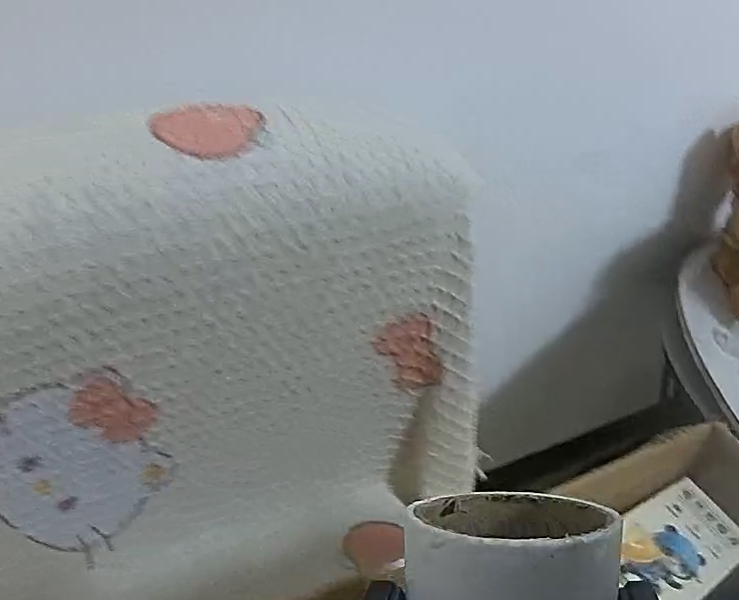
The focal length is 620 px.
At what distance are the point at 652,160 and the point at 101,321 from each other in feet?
1.791

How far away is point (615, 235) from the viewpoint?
637 mm

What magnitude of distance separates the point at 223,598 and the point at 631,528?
25.1 cm

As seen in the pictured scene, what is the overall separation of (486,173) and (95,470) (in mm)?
370

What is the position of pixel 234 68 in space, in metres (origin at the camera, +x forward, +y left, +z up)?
(0.350, 0.086, 0.141)

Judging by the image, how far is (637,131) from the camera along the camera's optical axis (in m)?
0.551

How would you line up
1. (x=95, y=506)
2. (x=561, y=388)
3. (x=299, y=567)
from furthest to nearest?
1. (x=561, y=388)
2. (x=299, y=567)
3. (x=95, y=506)

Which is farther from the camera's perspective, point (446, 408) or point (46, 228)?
point (446, 408)

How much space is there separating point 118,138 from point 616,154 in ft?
1.528

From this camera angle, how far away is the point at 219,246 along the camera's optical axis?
0.261 metres

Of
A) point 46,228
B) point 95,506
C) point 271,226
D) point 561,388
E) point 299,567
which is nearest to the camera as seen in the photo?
point 46,228

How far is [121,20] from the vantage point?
0.298 metres

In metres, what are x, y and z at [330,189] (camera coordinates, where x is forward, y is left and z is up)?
(0.276, 0.019, 0.050)

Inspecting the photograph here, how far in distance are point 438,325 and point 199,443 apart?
14.7 centimetres

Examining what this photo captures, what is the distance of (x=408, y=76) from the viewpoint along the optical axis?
16.25 inches

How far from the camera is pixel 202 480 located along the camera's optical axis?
0.336 m

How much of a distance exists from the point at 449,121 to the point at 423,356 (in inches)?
7.82

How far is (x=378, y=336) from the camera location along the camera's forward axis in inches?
13.16

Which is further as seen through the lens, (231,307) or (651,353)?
(651,353)

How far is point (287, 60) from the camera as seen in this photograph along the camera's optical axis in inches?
14.27

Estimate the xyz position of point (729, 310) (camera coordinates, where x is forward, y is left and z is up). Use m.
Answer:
(0.600, -0.392, 0.002)

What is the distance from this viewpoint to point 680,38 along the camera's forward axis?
0.492 meters

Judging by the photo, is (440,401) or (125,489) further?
(440,401)
